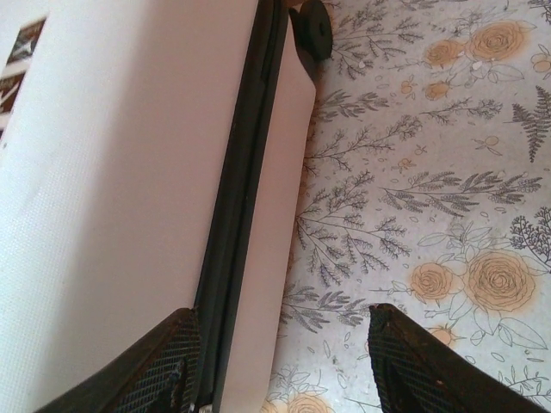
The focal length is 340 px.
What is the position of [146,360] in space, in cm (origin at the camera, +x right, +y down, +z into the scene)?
(-2.5, 2.9, 6.3)

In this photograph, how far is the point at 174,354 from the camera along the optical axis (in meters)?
0.075

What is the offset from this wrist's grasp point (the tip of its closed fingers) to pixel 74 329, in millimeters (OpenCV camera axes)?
(-81, 14, 33)

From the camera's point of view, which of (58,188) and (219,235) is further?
(219,235)

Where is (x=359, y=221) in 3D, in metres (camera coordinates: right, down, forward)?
(0.070, 0.010, 0.283)

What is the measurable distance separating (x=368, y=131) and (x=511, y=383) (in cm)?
21.4

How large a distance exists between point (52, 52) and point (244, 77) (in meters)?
0.104

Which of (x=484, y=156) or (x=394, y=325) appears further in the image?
(x=484, y=156)

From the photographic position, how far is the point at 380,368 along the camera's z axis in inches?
3.34

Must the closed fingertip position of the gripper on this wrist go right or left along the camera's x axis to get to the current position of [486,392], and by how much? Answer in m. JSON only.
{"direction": "right", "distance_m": 0.030}

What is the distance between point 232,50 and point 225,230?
109 mm

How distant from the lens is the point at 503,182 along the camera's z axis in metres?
0.238

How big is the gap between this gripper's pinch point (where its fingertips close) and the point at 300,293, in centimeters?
19.8

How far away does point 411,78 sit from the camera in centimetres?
30.1

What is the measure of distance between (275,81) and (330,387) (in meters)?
0.230

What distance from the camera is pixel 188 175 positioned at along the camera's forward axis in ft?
0.580

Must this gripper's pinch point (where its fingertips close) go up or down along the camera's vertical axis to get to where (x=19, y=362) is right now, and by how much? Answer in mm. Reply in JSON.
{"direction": "down", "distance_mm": 23}

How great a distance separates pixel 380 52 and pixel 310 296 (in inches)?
9.59

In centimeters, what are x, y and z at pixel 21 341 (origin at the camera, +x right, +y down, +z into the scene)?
(-9.3, 4.8, 12.0)

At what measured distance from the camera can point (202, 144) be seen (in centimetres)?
18.5

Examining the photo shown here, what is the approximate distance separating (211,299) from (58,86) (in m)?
0.125

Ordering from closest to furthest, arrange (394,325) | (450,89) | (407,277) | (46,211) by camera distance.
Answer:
1. (394,325)
2. (46,211)
3. (407,277)
4. (450,89)

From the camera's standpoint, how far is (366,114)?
313 mm

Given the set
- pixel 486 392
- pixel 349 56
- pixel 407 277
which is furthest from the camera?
pixel 349 56

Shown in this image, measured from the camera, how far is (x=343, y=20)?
1.199 feet

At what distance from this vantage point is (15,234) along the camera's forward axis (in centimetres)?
12.6
